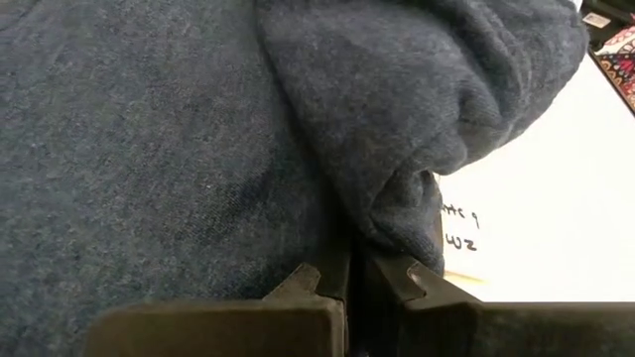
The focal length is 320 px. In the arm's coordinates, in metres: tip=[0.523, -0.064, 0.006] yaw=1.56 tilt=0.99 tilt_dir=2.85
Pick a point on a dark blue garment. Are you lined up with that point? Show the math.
Dark blue garment: at (389, 233)
Going straight down, the gripper lands at: (350, 237)
Offset right in the image ~ -0.003 m
Offset up in the image ~ -0.010 m
Image right, in the arm's axes = (cos(yaw), sin(yaw)) = (cos(1.56), sin(1.56)) = (0.011, 1.000)
Image up, in the arm's axes = (-sin(yaw), cos(yaw)) = (-1.000, 0.011)
Move = offset right * image right + offset up * image up = -0.003 * (0.011, 1.000) + (-0.010) * (-1.000, 0.011) = (0.010, -0.003) m
New position = tip + move = (0.523, -0.064) + (0.010, -0.003) = (0.533, -0.067) m
Length of the move = sqrt(0.010**2 + (-0.003)**2) = 0.010 m
Lined up (within 0.02 m)? 0.010 < 0.02, so yes
